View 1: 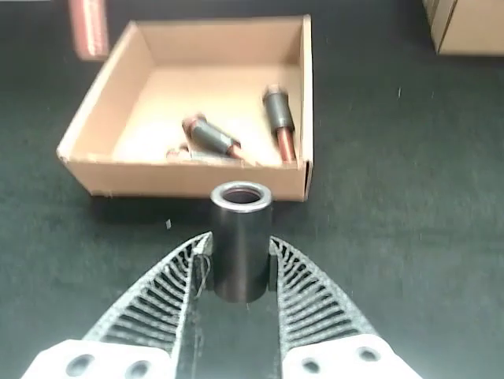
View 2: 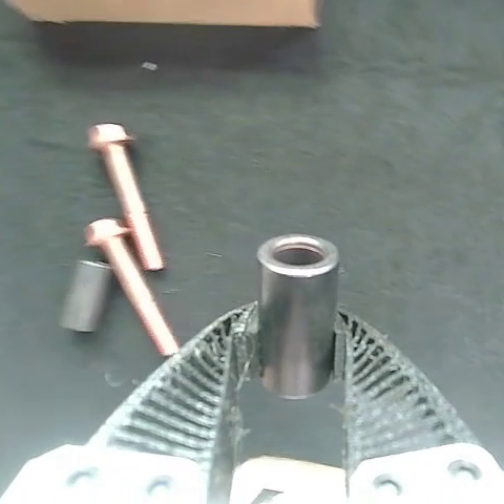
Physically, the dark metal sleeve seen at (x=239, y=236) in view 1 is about 4 cm in length.
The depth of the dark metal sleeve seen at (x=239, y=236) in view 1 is 11 cm.
